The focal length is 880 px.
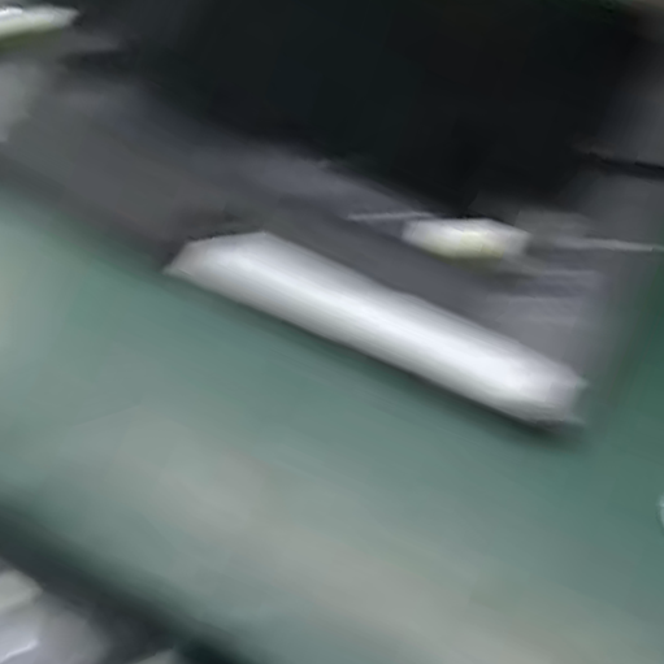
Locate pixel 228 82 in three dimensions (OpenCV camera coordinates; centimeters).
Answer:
(-5.1, -12.4, 45.4)

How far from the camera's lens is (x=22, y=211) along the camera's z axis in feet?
1.54

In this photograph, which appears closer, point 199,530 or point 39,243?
point 199,530

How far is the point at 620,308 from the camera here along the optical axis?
1.274ft

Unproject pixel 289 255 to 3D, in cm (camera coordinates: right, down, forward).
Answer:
(-1.9, -3.5, 41.5)

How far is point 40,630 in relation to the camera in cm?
48.7

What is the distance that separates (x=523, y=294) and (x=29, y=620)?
0.32 metres

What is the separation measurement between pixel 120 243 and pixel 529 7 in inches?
9.58

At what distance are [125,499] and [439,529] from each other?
5.57 inches

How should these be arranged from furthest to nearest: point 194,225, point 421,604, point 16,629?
1. point 16,629
2. point 194,225
3. point 421,604

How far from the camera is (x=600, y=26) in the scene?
456 mm

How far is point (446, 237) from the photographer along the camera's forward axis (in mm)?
393

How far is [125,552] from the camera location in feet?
1.30

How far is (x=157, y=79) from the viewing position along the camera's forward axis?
0.46 meters

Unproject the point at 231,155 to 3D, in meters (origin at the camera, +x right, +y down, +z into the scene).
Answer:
(-0.047, -0.085, 0.439)

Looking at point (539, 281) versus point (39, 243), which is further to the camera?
point (39, 243)

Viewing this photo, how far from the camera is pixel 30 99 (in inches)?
19.04

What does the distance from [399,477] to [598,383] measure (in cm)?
9.9

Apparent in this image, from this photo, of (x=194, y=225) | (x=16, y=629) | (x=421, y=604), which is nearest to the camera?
(x=421, y=604)

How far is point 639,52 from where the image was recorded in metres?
0.45

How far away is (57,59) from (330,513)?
277mm

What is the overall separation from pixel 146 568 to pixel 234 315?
121 millimetres

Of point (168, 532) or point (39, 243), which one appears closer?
point (168, 532)
